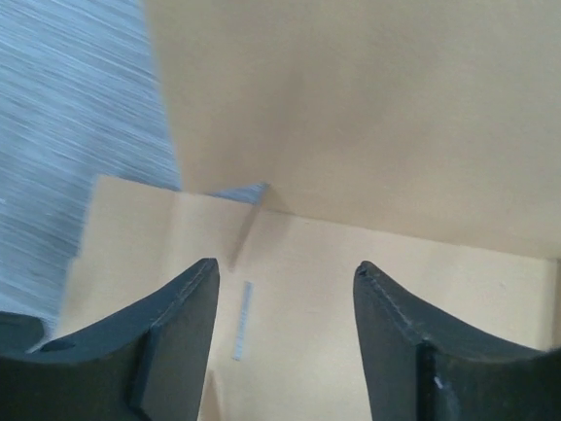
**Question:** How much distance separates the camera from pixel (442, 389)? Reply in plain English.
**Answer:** Roughly 63 millimetres.

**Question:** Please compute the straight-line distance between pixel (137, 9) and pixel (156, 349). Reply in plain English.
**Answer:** Roughly 334 millimetres in a straight line.

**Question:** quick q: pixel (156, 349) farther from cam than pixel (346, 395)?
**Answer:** No

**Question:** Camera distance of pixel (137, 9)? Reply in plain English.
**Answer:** Roughly 343 millimetres from the viewpoint.

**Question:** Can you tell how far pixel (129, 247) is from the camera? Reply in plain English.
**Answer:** That's 323 millimetres.

